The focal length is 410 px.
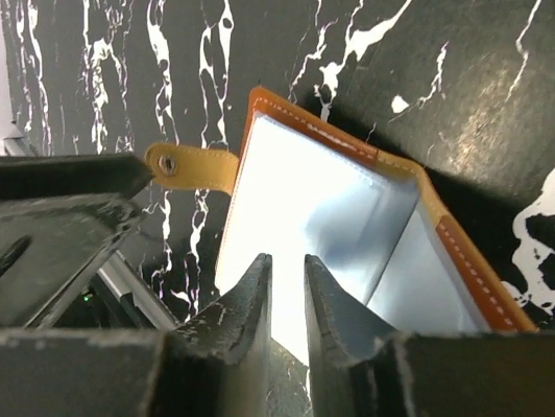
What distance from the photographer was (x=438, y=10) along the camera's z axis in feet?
0.394

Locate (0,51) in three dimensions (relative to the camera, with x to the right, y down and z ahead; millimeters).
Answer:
(-316, -179, 477)

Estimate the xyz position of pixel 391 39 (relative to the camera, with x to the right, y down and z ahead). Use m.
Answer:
(0.038, -0.056, 0.133)

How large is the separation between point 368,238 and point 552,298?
0.181 ft

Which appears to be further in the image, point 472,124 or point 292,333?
point 292,333

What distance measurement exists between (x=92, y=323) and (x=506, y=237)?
1.127 feet

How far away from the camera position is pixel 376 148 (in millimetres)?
133

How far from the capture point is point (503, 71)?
0.111 meters

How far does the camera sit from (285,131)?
0.459ft

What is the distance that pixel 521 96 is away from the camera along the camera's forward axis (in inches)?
4.28

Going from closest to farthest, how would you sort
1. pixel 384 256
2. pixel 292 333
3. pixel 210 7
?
pixel 384 256 → pixel 292 333 → pixel 210 7

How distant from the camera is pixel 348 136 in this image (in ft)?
0.444

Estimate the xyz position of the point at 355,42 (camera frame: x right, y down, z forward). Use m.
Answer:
(0.027, -0.058, 0.143)

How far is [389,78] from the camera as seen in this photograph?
136 mm

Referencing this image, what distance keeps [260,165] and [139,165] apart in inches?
2.20

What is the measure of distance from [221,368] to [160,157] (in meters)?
0.144

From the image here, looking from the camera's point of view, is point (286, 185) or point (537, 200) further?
point (286, 185)

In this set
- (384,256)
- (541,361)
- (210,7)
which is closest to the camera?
(541,361)

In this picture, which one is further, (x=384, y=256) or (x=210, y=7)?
(x=210, y=7)

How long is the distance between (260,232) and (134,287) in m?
0.213

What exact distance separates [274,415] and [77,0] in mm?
310

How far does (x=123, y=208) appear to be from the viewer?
0.140 metres

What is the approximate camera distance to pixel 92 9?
28.6 cm
